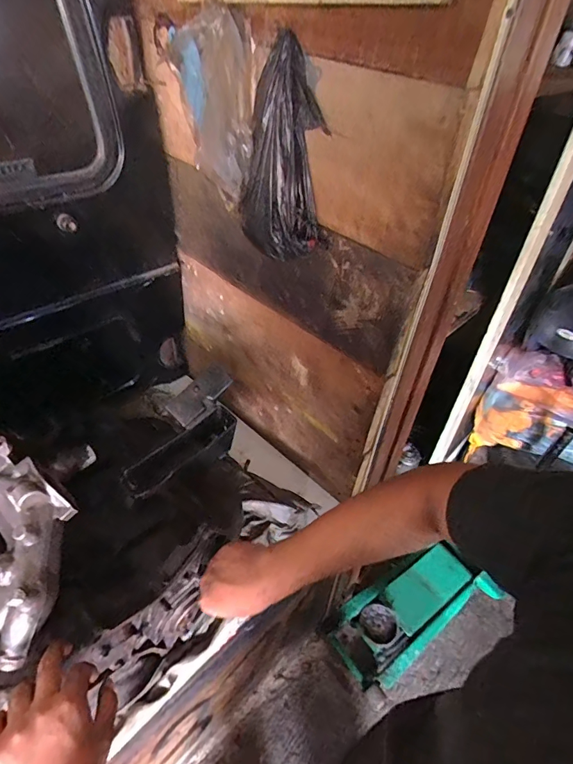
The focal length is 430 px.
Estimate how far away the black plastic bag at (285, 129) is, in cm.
58.3
